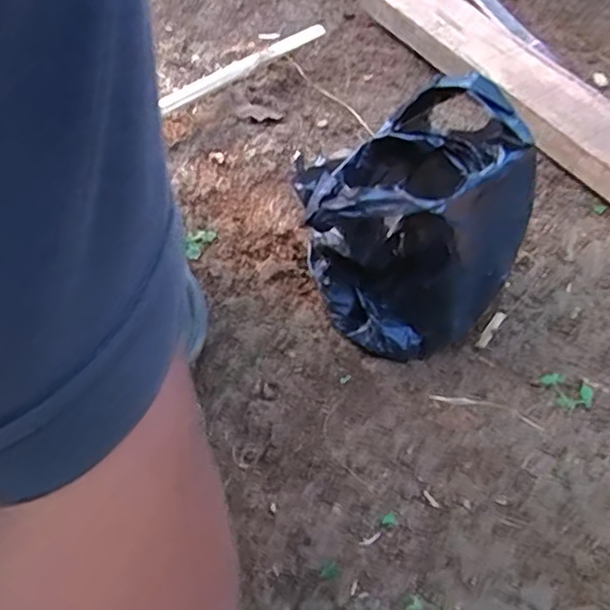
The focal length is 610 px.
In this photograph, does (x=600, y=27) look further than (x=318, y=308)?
Yes

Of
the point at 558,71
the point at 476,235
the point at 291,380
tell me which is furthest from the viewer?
the point at 558,71

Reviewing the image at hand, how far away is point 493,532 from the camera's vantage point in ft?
1.34

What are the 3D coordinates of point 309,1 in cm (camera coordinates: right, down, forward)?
(0.5, -41.1, 83.6)

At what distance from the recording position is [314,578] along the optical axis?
1.280ft

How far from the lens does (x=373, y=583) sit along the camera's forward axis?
386 millimetres

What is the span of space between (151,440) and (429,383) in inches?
12.90

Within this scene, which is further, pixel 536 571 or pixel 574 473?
pixel 574 473

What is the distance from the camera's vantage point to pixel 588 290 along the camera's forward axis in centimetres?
54.1

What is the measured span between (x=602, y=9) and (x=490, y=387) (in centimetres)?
64.1

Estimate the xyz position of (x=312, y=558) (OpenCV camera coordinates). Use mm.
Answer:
(5, 166, 397)

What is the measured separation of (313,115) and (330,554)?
468 millimetres

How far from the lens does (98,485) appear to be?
196 mm

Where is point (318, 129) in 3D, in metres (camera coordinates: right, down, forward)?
(0.015, -0.189, 0.663)

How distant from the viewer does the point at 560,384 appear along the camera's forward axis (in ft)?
1.59

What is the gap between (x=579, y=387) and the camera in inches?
19.10

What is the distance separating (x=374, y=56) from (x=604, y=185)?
0.33m

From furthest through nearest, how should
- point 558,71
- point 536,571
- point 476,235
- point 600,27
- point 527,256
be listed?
point 600,27, point 558,71, point 527,256, point 476,235, point 536,571

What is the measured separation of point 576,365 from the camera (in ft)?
1.63

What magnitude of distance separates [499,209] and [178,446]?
12.46 inches

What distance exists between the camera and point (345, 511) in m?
0.42

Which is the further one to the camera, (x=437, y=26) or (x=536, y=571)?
(x=437, y=26)

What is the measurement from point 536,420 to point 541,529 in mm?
85
